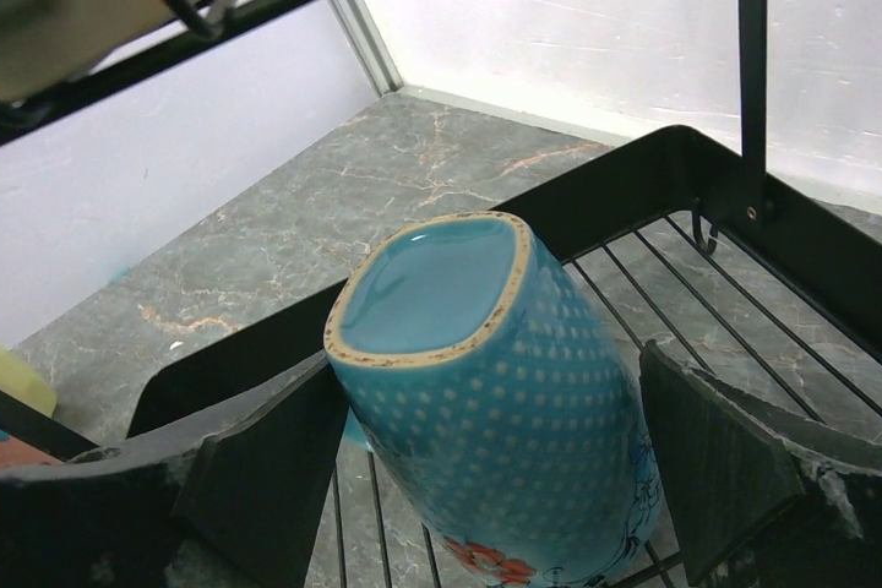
In this image, is the blue cup located at <497, 404> less than 0.8 inches from the tips of the fingers? (yes/no)
No.
